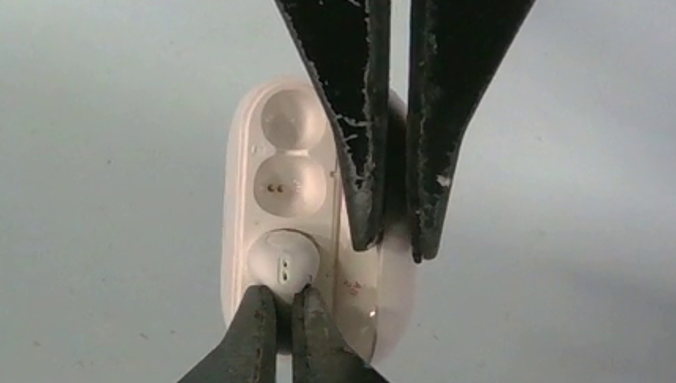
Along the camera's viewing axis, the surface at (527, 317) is 51.6 centimetres out.
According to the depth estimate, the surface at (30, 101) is 40.4 centimetres from the camera.
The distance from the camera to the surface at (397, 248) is 13.9 centimetres.
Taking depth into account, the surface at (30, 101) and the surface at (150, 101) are 7.3 centimetres apart.
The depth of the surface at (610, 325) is 54.5 centimetres.
